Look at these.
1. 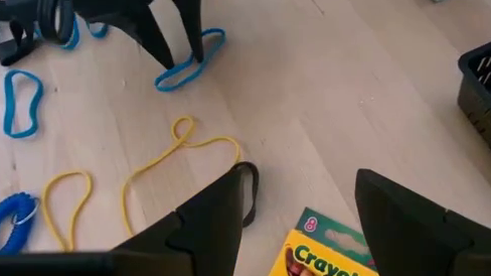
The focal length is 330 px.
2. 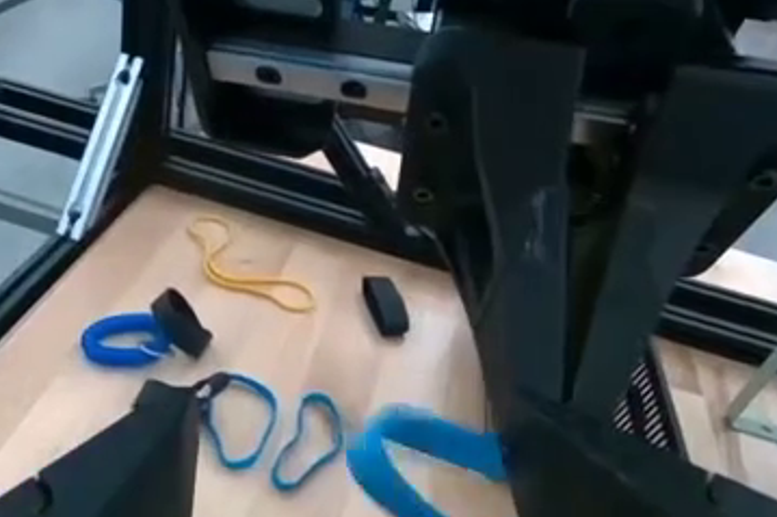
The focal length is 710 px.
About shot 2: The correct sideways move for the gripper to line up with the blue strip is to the left.
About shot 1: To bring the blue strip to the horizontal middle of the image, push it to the right.
